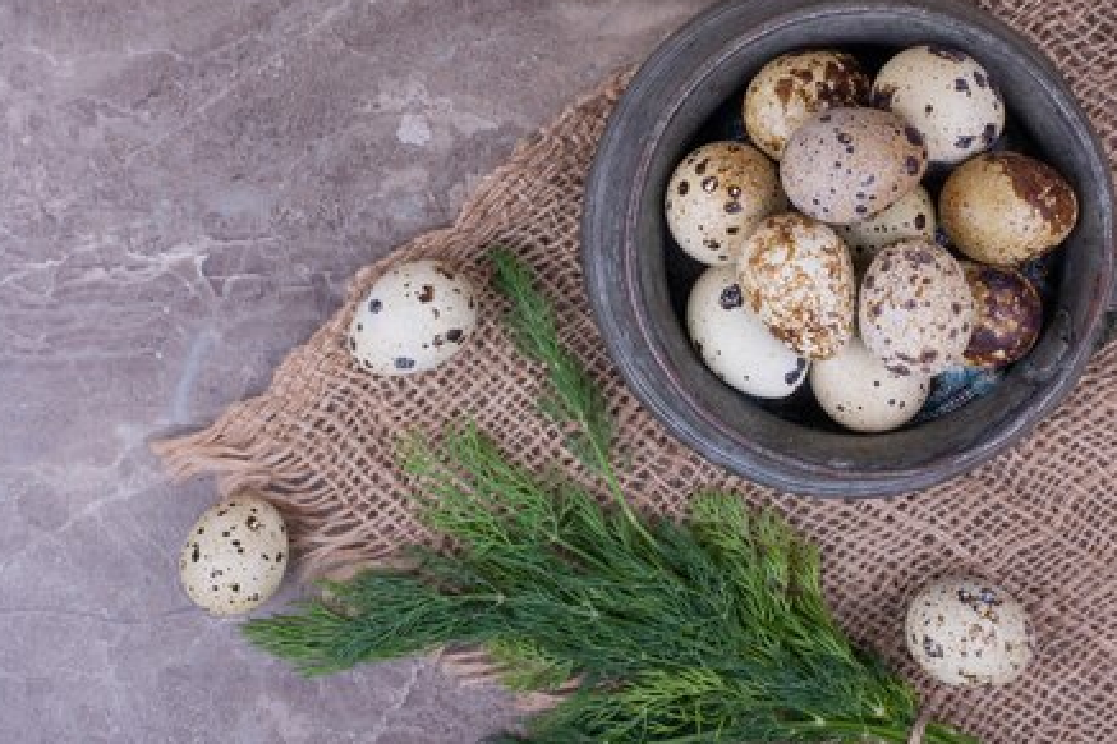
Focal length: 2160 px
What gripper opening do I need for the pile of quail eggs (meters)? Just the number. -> 0.089
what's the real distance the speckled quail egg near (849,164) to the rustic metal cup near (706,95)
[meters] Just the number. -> 0.053
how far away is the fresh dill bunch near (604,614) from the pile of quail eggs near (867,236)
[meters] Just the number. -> 0.135
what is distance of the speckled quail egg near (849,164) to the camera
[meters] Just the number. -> 0.474
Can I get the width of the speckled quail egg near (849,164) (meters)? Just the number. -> 0.025
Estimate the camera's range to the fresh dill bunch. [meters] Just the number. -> 0.574
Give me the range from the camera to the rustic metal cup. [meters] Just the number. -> 0.512
